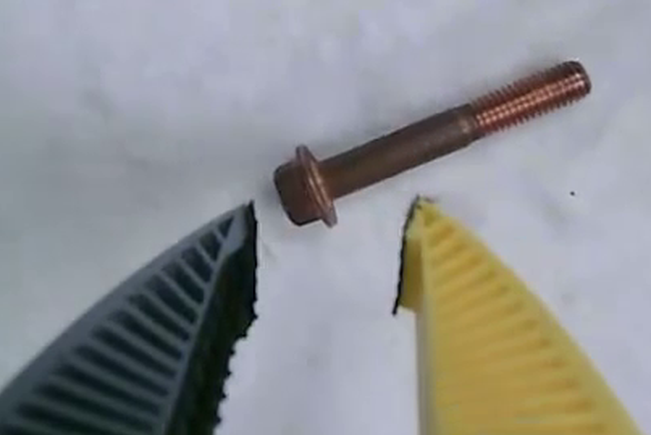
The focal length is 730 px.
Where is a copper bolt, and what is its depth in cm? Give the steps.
Location: (430, 143)
Opposite edges: (280, 197), (566, 105)
Apparent size = √((566 − 280)² + (197 − 105)²) = 300 px
Real size ≈ 6.9 cm
Distance = focal length × real size ÷ apparent size = 730 × 6.9 ÷ 300 = 16.8 cm
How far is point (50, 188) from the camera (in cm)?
18.8
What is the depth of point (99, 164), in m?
0.185
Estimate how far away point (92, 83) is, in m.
0.183
